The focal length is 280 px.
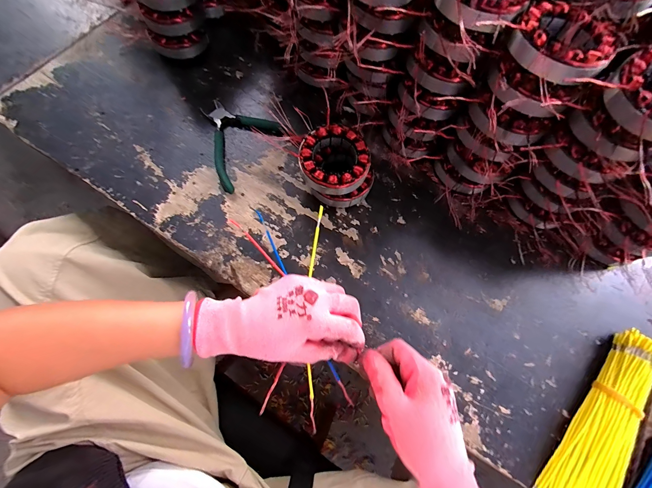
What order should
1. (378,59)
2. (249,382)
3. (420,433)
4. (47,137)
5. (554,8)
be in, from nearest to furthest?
(420,433) → (554,8) → (378,59) → (47,137) → (249,382)

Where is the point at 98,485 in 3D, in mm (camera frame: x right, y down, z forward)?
(-231, 246, 288)

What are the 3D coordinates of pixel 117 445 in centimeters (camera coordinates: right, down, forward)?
(-24.2, 23.4, 32.9)

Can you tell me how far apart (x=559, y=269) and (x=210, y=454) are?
0.511 meters

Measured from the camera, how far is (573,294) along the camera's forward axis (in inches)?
14.41

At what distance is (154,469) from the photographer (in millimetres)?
339

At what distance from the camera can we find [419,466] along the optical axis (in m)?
0.215

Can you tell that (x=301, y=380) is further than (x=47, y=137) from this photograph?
Yes

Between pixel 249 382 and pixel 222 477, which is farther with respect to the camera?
pixel 249 382

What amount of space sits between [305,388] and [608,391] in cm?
67.7

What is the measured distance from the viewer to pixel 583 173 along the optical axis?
0.953 ft

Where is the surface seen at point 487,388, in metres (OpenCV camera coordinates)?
(0.184, 0.165, 0.323)

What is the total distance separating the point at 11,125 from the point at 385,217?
21.38 inches

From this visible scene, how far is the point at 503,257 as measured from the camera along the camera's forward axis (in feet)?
1.247

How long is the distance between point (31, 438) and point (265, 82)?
54.7 centimetres

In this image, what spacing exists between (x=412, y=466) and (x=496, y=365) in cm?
17.9

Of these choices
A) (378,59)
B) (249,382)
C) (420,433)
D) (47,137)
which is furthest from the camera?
(249,382)

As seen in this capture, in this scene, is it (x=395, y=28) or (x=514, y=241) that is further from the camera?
(x=514, y=241)

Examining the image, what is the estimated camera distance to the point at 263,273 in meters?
0.349

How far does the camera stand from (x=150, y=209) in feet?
1.193

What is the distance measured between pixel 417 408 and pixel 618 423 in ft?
0.819

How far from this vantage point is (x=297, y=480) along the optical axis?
0.383 m

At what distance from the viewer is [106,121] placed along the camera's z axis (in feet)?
1.328
